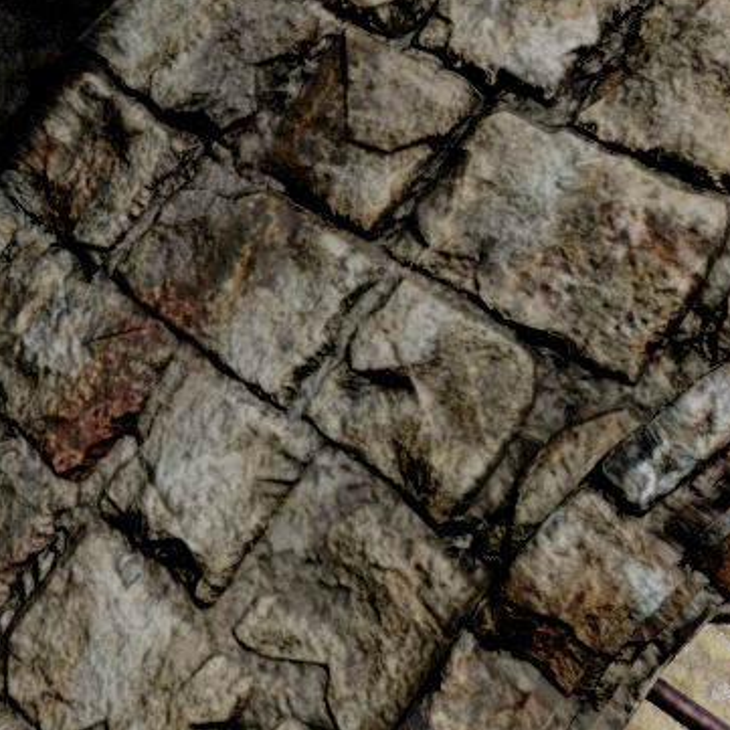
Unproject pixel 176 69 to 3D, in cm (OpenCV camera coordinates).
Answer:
(-47, -74, 157)

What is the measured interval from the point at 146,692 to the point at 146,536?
0.30m

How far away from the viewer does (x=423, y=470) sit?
1255 millimetres

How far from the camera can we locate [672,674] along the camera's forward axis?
71.9 ft

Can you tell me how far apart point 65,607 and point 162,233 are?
0.85 meters

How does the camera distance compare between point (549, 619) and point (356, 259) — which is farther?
point (356, 259)

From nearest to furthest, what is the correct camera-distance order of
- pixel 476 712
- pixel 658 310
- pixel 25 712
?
1. pixel 476 712
2. pixel 658 310
3. pixel 25 712

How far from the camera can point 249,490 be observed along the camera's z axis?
1.32m

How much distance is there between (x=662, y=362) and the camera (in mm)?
1198

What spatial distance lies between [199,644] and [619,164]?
4.13 feet

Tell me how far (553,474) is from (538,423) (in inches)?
3.7

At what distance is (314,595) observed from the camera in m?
1.25

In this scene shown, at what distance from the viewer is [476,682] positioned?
3.64 ft

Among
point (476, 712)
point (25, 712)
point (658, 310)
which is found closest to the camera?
point (476, 712)

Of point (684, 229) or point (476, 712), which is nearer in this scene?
point (476, 712)

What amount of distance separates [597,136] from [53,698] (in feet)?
5.23

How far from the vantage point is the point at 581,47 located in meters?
1.35

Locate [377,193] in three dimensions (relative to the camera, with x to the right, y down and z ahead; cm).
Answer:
(2, -37, 139)

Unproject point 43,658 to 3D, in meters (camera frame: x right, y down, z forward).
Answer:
(-0.68, 0.61, 1.35)

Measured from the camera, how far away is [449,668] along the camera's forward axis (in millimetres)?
1109

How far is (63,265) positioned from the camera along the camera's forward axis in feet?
5.03

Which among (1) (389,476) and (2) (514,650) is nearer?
(2) (514,650)

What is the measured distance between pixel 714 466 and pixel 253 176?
3.58ft
